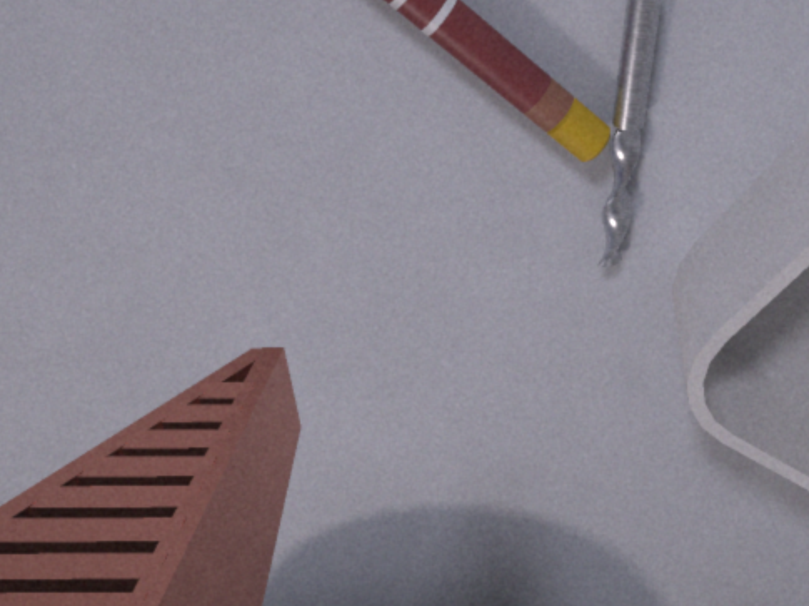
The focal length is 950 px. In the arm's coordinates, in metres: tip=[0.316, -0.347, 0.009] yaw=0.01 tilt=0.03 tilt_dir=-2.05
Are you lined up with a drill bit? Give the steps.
Drill bit: at (629, 111)
Going straight down, the gripper lands at: (604, 86)
Gap right in the image ≈ 0.005 m
Gap up in the image ≈ -0.003 m
Image right, in the arm's axes = (cos(yaw), sin(yaw)) = (cos(0.01), sin(0.01)) = (1.000, 0.010)
Image up, in the arm's axes = (-sin(yaw), cos(yaw)) = (-0.010, 1.000)
Move = gap right × image right + gap up × image up = 0.005 × (1.000, 0.010) + (-0.003) × (-0.010, 1.000) = (0.005, -0.003) m
New position = tip + move = (0.316, -0.347) + (0.005, -0.003) = (0.321, -0.350) m
Length of the move = √(0.005² + (-0.003)²) = 0.006 m
Lined up (within 0.02 m)? 0.006 < 0.02, so yes
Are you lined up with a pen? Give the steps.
Pen: at (424, 2)
Going straight down, the gripper lands at: (604, 86)
Gap right in the image ≈ -0.041 m
Gap up in the image ≈ 0.024 m
Image right, in the arm's axes = (cos(yaw), sin(yaw)) = (cos(0.01), sin(0.01)) = (1.000, 0.010)
Image up, in the arm's axes = (-sin(yaw), cos(yaw)) = (-0.010, 1.000)
Move = gap right × image right + gap up × image up = -0.041 × (1.000, 0.010) + 0.024 × (-0.010, 1.000) = (-0.041, 0.024) m
New position = tip + move = (0.316, -0.347) + (-0.041, 0.024) = (0.275, -0.323) m
Length of the move = √((-0.041)² + 0.024²) = 0.048 m
Lined up (within 0.02 m)? 0.048 ≥ 0.02, so no
